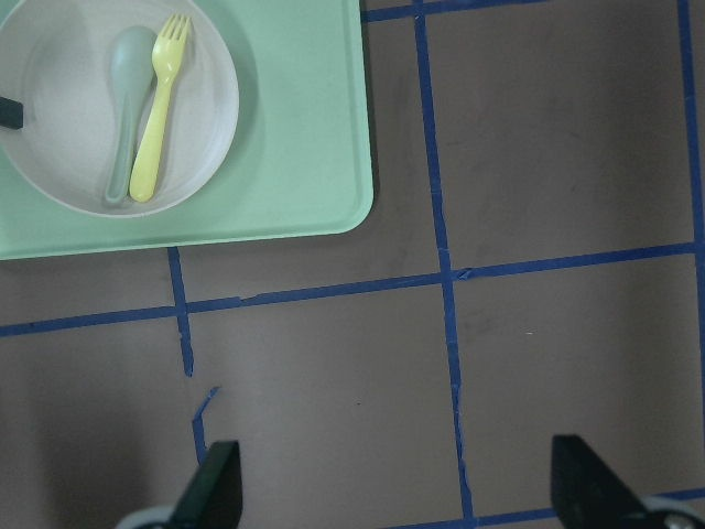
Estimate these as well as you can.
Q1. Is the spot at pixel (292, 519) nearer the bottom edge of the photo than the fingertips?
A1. yes

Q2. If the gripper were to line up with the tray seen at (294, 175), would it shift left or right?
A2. left

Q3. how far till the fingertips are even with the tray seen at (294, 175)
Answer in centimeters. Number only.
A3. 31.1

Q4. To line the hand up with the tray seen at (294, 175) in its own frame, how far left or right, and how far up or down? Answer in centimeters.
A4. 6.9 to the left, then 10.7 up

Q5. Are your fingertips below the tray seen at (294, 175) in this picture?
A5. yes

